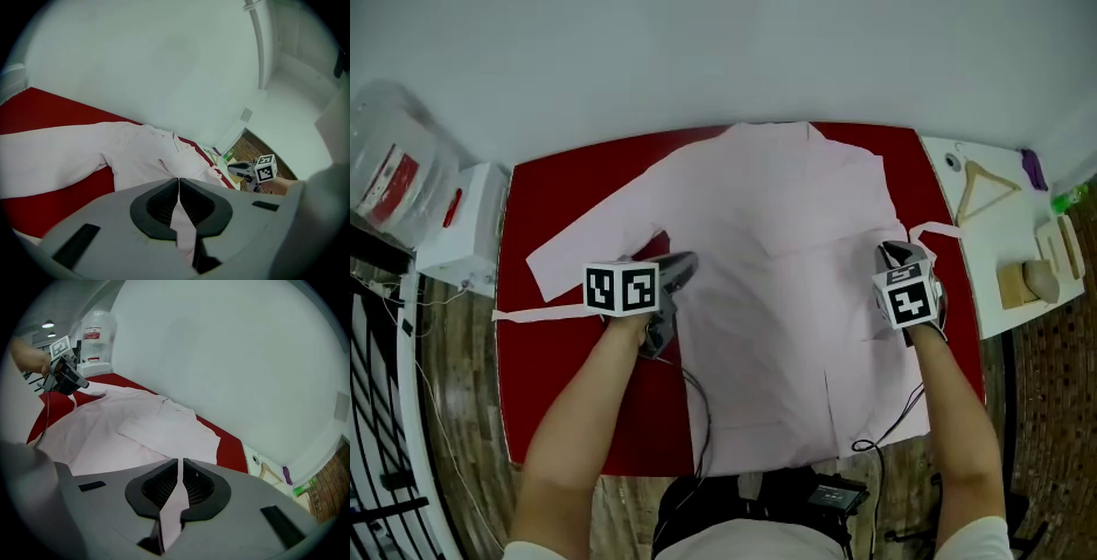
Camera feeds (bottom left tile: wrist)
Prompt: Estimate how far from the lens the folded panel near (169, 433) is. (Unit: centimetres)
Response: 29 centimetres.

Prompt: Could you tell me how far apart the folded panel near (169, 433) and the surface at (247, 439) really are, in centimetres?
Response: 49 centimetres.

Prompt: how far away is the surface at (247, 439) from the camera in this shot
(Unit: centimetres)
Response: 42 centimetres.

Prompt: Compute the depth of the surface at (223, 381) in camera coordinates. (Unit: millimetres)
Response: 363 millimetres.

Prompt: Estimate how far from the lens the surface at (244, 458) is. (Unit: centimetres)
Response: 32 centimetres.

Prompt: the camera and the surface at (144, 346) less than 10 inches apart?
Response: Nope.

